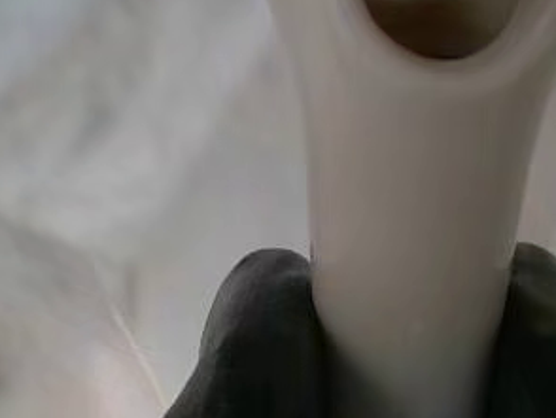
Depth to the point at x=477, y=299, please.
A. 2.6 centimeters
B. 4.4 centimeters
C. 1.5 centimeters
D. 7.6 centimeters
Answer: D.
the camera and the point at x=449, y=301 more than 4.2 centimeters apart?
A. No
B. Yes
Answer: B.
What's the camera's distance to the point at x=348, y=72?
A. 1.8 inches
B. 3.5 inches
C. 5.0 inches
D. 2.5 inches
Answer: D.
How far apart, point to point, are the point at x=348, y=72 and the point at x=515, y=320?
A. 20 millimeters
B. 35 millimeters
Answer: B.
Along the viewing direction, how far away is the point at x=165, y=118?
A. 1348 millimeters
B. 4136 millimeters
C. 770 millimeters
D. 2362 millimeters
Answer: C.
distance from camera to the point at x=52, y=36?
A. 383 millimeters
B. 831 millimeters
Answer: B.
